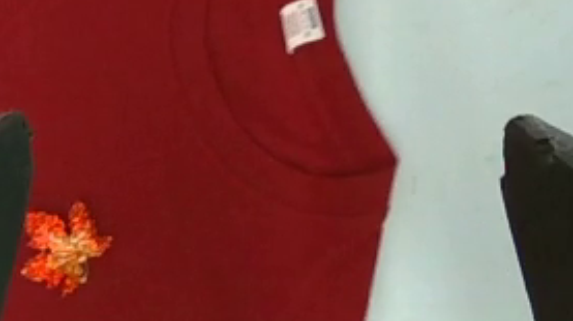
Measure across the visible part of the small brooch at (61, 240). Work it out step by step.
Physical size ≈ 4.6 cm
Edge pixels: (34, 280), (85, 205)
Apparent size = √((85 - 34)² + (280 - 205)²) = 91 px
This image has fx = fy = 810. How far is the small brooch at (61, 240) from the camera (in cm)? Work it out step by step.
Depth = focal length × physical size / apparent size = 810 × 4.6 / 91 = 40.9 cm
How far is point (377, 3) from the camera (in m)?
0.431
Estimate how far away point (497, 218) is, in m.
0.389
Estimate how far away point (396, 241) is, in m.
0.394
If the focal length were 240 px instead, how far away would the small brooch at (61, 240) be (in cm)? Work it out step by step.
Depth = focal length × physical size / apparent size = 240 × 4.6 / 91 = 12.1 cm
